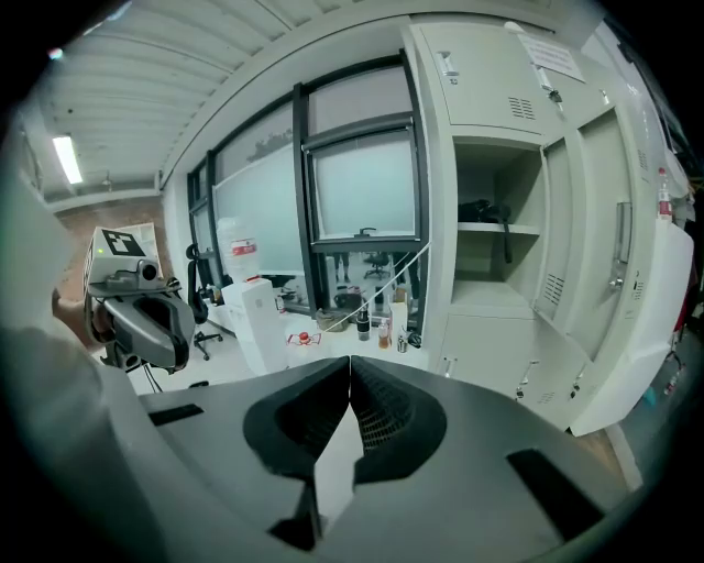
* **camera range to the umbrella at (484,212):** 14.9 inches
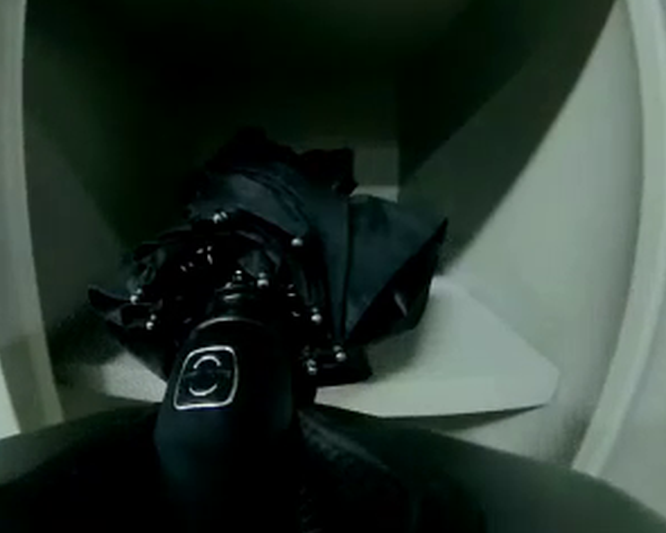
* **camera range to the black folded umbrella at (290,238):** 4.8 inches
